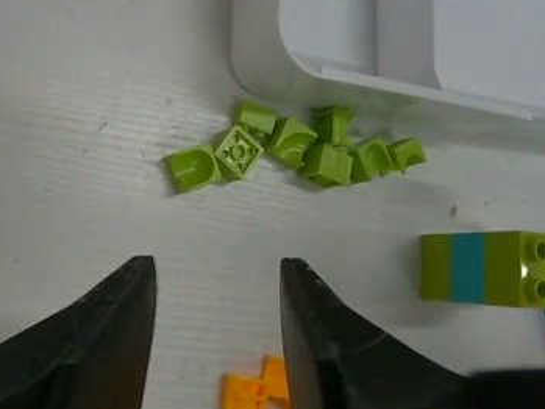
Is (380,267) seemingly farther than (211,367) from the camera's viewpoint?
Yes

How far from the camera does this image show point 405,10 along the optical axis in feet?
0.901

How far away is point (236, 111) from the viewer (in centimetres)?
25.4

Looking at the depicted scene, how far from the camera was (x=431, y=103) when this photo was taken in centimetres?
25.8

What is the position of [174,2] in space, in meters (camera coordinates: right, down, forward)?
(-0.040, -0.082, 0.246)

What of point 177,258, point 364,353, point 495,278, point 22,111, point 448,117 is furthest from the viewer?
point 448,117

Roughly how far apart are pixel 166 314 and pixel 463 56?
0.201 metres

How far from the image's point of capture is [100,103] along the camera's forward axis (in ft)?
0.749

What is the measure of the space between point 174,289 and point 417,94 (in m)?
0.125

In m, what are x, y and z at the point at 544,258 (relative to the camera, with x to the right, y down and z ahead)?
(0.110, 0.022, 0.250)

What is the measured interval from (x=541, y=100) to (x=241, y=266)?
0.207m

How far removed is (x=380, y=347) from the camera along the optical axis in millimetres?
90

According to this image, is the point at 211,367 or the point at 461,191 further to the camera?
the point at 461,191

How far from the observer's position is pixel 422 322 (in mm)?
297

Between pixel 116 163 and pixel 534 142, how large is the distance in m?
0.237

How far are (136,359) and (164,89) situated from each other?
0.143m

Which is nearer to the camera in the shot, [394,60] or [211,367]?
[211,367]

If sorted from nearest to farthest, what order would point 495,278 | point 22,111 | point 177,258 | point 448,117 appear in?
point 22,111 < point 177,258 < point 495,278 < point 448,117

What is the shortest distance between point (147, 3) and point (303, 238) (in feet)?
0.383

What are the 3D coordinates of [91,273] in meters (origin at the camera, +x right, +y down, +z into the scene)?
(-0.067, 0.026, 0.222)

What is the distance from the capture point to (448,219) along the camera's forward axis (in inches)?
12.21

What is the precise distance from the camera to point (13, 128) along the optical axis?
0.213 meters

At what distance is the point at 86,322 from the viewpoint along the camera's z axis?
0.099 meters
